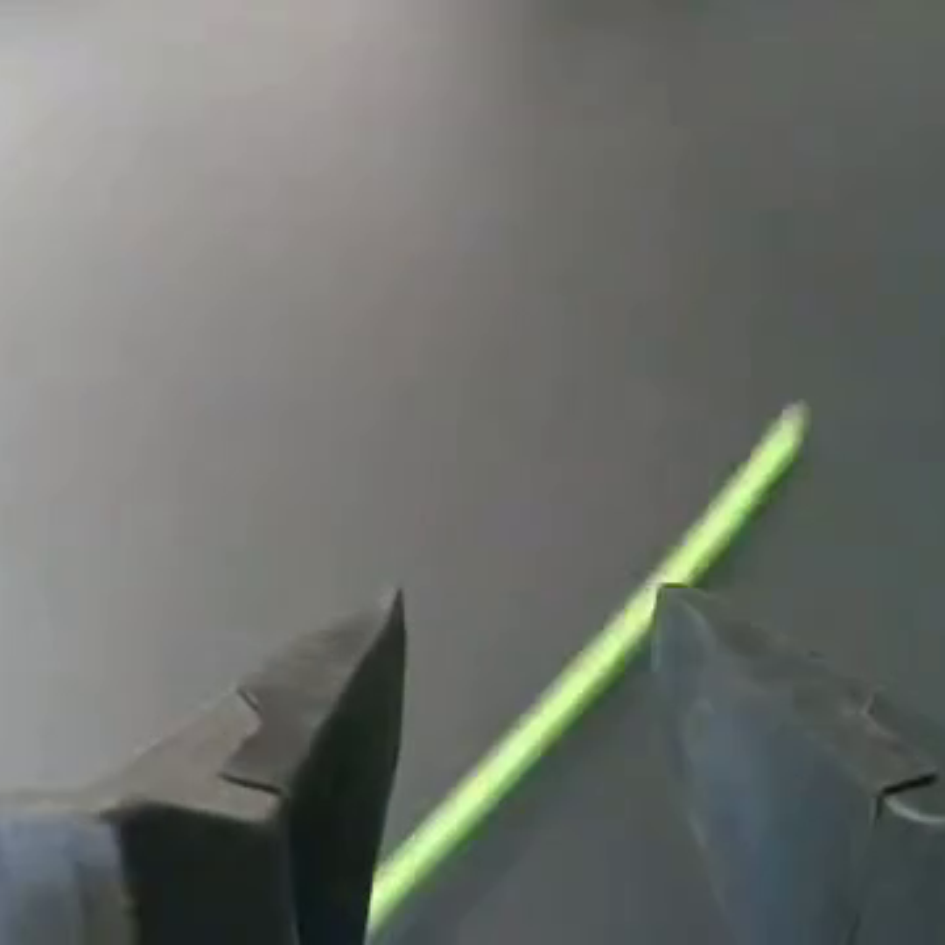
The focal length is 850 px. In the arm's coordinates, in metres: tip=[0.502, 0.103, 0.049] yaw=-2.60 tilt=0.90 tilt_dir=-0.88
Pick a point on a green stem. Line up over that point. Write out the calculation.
Green stem: at (602, 670)
Where the gripper would land: (573, 736)
Error right in the picture ≈ 0.006 m
Error up in the picture ≈ 0.012 m
Picture right, in the arm's axes = (cos(yaw), sin(yaw)) = (cos(-2.60), sin(-2.60)) = (-0.857, -0.516)
Picture up, in the arm's axes = (-sin(yaw), cos(yaw)) = (0.516, -0.857)
Move = error right × picture right + error up × picture up = 0.006 × (-0.857, -0.516) + 0.012 × (0.516, -0.857) = (0.001, -0.013) m
Target = tip + move = (0.502, 0.103) + (0.001, -0.013) = (0.503, 0.090) m
Length of the move = √(0.001² + (-0.013)²) = 0.013 m
Lined up to begin with (within 0.02 m)? 0.013 < 0.02, so yes
